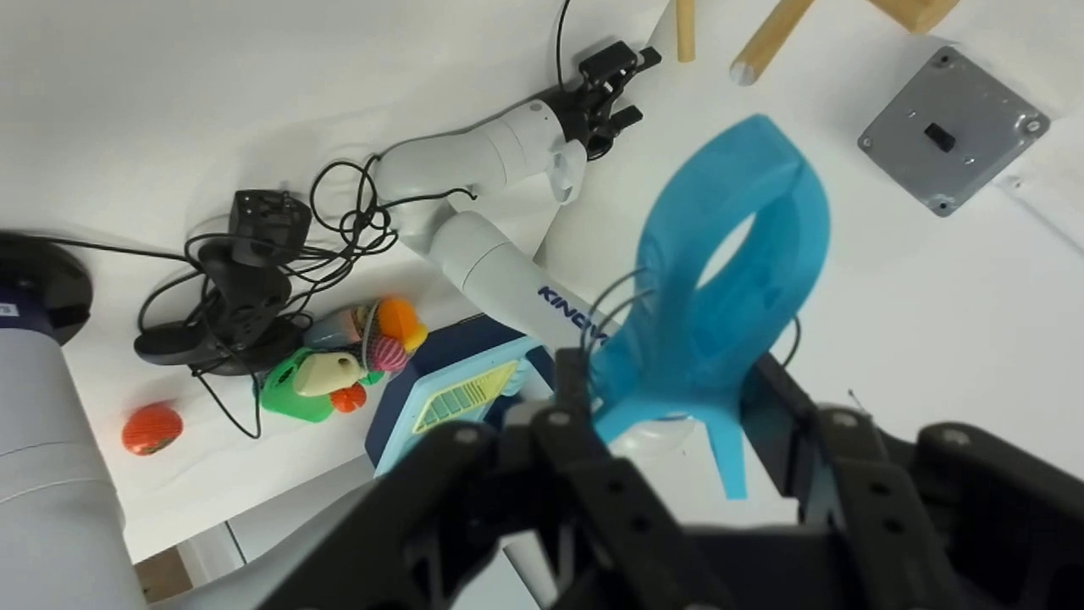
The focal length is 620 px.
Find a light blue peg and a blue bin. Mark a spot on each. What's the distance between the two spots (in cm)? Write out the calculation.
Light blue peg: at (677, 356), depth: about 15.0 cm
Blue bin: at (424, 397), depth: about 99.1 cm
Difference in the image plane: about 26.0 cm
Depth difference = 99.1 - 15.0 = 84.1 cm
Total distance = sqrt(difference in the image plane^2 + depth difference^2) = sqrt(26.0^2 + 84.1^2) = 88.0 cm
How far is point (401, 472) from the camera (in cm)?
10.7
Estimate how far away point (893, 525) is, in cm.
8.7
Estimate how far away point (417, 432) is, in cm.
107.6
